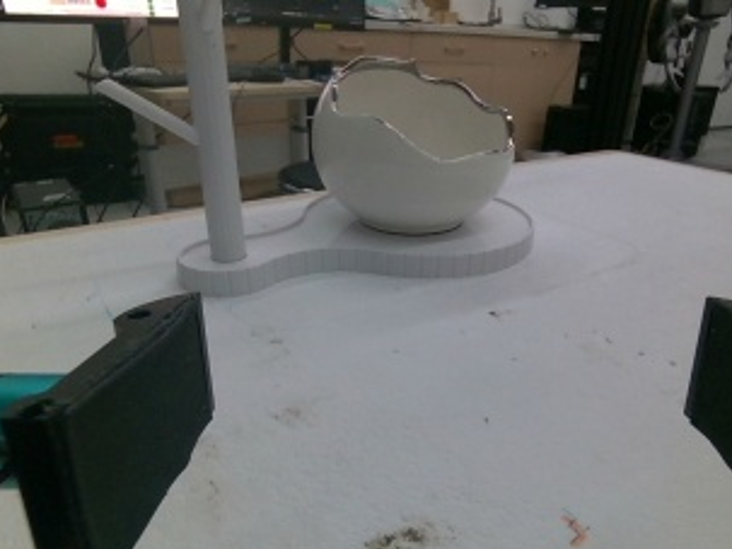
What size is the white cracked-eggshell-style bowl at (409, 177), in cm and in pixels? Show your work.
Real size ~ 12.3 cm
Edges: (317, 110), (496, 191)
Size in the image = sqrt((496 - 317)**2 + (191 - 110)**2) = 196 px
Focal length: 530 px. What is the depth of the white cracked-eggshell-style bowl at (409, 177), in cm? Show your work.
Depth = focal length * real size / size in the image = 530 * 12.3 / 196 = 33.3 cm
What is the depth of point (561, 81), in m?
3.13
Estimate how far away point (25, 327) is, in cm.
25.5
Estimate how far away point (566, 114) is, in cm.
301.2
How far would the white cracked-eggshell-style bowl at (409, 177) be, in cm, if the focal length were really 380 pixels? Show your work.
Depth = focal length * real size / size in the image = 380 * 12.3 / 196 = 23.8 cm
